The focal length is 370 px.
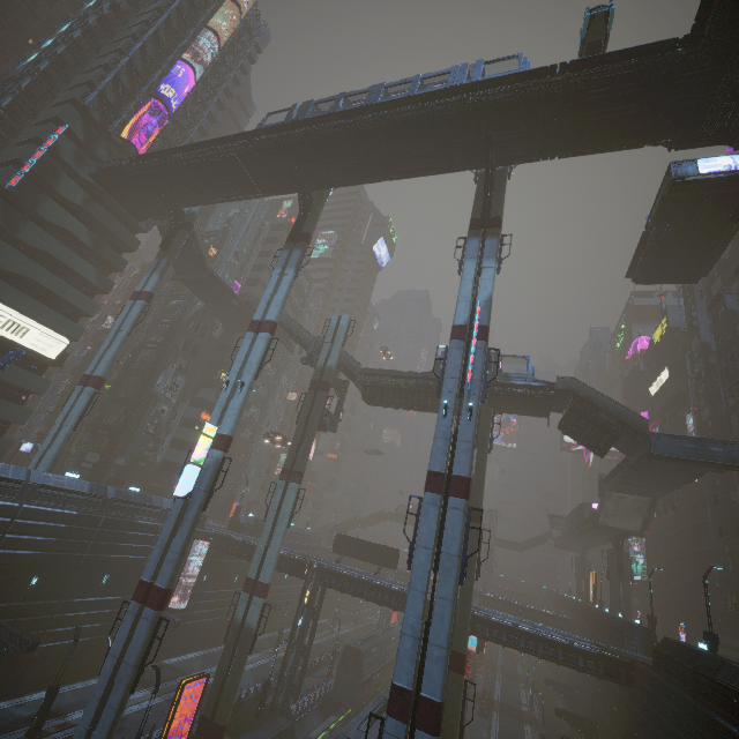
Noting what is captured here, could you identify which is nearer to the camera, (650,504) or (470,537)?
(470,537)

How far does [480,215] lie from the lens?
85.0 feet

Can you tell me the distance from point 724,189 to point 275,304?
31226 millimetres

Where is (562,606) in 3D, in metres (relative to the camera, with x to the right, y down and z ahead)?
(33.89, 41.58, 64.75)

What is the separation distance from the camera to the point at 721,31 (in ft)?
59.1

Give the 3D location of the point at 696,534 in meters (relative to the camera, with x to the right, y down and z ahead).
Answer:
(37.15, 18.68, 41.94)

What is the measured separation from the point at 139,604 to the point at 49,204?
1422 inches

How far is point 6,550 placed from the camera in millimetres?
24281

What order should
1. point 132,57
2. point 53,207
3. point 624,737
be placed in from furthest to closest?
point 132,57, point 53,207, point 624,737

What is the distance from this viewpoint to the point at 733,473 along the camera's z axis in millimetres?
36062

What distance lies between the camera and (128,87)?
4053 cm

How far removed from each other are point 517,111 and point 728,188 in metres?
14.4

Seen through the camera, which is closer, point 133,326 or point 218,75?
point 133,326

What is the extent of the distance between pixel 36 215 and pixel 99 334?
87.1 feet

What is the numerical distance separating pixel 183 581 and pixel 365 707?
948 inches

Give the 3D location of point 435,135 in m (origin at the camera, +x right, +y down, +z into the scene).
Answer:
(4.61, -16.25, 25.67)

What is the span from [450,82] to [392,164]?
20.6 ft

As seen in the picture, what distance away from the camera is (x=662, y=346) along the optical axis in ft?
186

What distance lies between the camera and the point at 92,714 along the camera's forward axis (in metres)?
18.8

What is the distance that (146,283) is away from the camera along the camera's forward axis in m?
36.0

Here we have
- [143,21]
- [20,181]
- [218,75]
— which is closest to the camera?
[20,181]

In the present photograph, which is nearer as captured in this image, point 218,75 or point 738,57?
point 738,57

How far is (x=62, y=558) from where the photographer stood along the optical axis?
89.6ft
